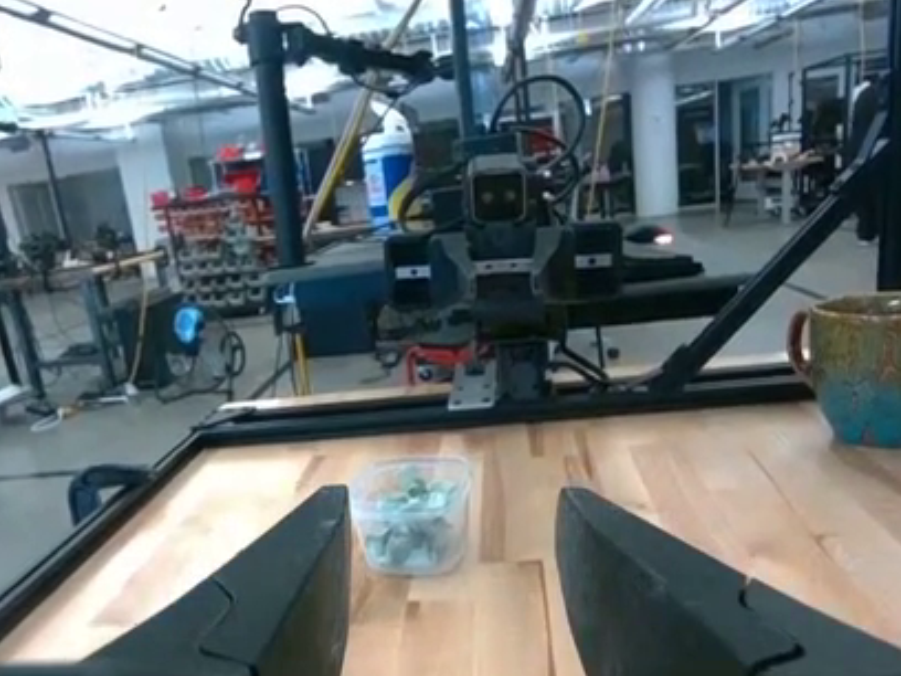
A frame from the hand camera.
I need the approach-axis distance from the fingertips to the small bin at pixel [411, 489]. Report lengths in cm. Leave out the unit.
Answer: 32.9
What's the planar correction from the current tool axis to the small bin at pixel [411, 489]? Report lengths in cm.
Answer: right 0.3, then down 16.7
